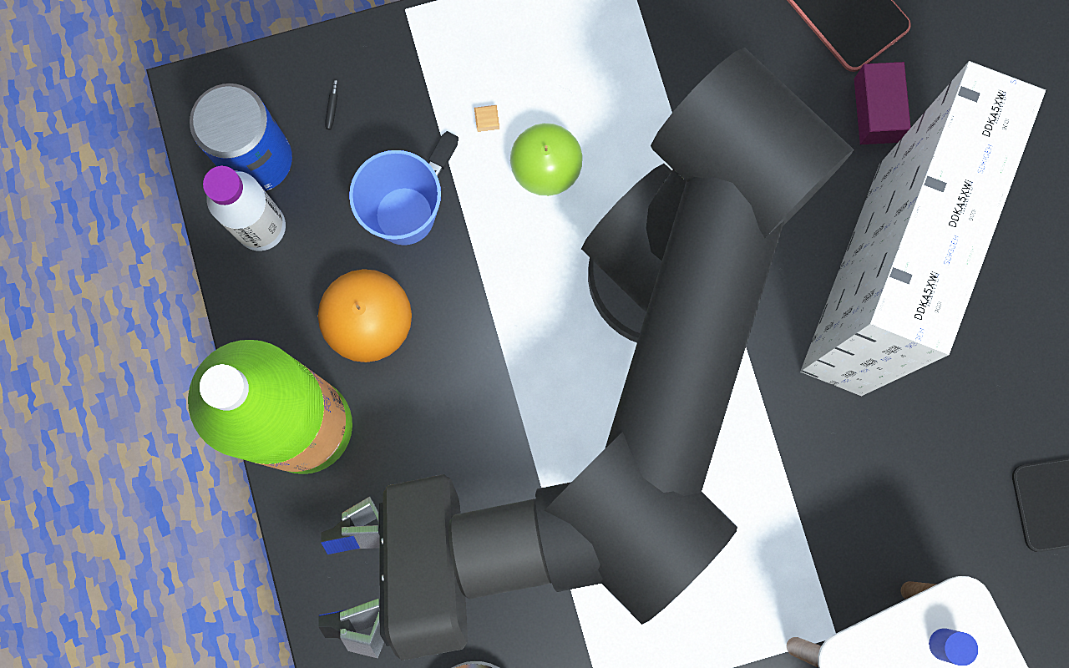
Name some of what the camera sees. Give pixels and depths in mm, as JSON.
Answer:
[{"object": "can", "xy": [240, 134], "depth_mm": 1140}, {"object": "box", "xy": [882, 103], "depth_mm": 1221}]

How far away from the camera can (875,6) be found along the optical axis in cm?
127.0

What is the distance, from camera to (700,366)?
976mm

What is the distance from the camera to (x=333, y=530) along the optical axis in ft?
3.48

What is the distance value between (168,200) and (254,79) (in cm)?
69.0

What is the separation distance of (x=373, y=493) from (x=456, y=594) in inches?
9.64

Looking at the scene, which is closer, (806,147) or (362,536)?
(806,147)

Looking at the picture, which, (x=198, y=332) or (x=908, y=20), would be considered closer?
(x=908, y=20)

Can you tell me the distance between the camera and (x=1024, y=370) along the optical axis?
48.18 inches

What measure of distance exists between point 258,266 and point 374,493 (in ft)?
0.78

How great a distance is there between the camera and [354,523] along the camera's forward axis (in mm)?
1074

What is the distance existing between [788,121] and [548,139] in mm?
289

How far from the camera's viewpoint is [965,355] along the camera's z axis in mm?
1226

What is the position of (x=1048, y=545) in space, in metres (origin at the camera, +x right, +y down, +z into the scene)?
(0.455, 0.188, 1.191)

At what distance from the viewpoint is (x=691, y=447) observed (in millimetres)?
981

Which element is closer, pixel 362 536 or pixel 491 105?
pixel 362 536

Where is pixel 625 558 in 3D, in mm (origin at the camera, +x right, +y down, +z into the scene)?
(66, 162, 970)

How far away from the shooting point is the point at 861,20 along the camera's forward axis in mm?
1268
